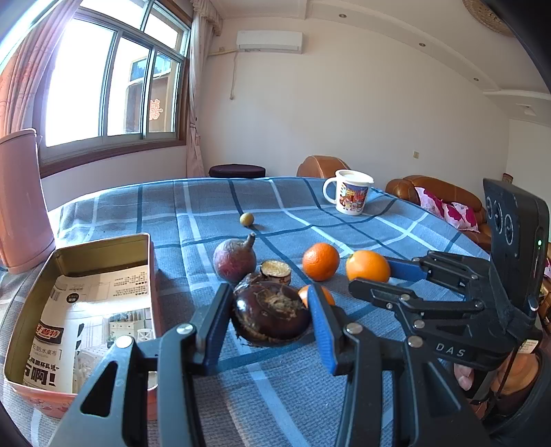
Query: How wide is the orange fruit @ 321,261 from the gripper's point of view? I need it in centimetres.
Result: The real width of the orange fruit @ 321,261 is roughly 4.6 centimetres.
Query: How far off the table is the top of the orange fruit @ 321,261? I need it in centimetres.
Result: Measured up from the table, the highest point of the orange fruit @ 321,261 is at 4.2 centimetres.
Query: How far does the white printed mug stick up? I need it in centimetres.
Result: The white printed mug rises 9.0 centimetres from the table.
